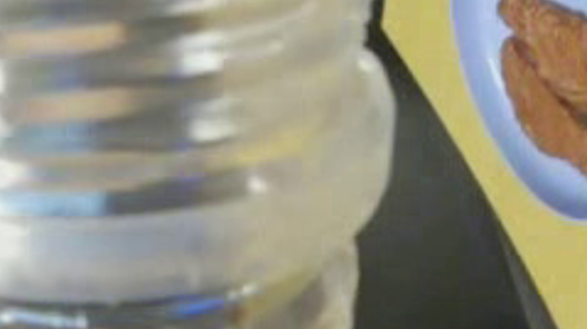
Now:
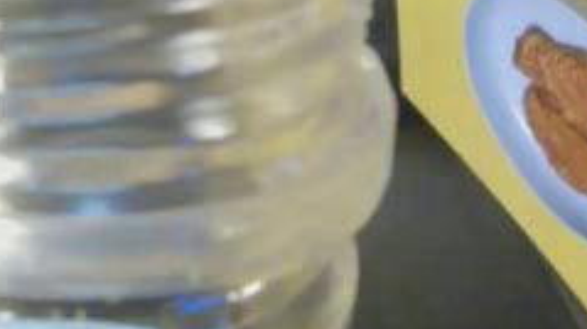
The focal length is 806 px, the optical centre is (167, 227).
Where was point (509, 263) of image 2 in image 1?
[457, 216]
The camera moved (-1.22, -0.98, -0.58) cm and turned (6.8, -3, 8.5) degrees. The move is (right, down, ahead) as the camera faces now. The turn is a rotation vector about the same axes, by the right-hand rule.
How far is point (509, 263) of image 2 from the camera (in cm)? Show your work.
Match in image 1: (457, 216)
Lens distortion: too large to triangulate
Estimated depth ≈ 71.5 cm
